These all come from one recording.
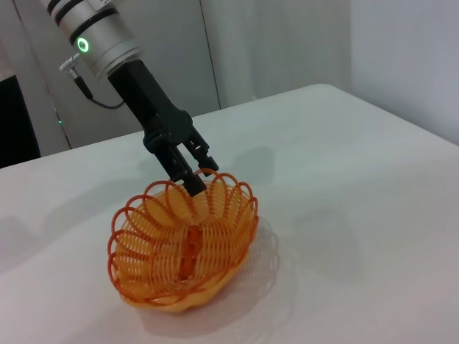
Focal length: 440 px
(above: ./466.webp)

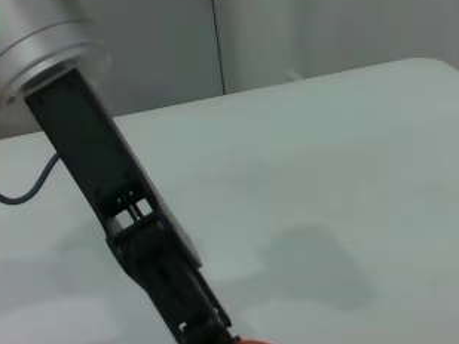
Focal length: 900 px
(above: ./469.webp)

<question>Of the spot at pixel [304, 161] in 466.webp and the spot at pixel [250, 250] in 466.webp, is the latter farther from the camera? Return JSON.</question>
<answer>{"estimate": false}</answer>
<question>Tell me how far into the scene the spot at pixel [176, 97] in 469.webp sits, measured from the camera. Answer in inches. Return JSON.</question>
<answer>{"estimate_in": 84.6}</answer>
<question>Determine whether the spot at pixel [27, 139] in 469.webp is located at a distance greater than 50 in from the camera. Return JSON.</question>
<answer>{"estimate": false}</answer>
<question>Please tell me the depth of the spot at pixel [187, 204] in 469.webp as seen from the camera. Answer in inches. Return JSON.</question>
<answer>{"estimate_in": 24.9}</answer>
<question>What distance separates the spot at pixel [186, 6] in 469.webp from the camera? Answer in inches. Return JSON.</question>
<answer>{"estimate_in": 81.3}</answer>
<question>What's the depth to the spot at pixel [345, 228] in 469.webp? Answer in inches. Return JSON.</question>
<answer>{"estimate_in": 23.1}</answer>
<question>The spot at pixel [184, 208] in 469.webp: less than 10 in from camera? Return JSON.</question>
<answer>{"estimate": false}</answer>
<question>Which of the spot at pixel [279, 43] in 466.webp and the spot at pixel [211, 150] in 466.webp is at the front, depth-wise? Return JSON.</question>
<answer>{"estimate": "spot at pixel [211, 150] in 466.webp"}</answer>
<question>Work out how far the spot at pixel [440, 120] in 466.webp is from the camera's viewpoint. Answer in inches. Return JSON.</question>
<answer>{"estimate_in": 24.9}</answer>
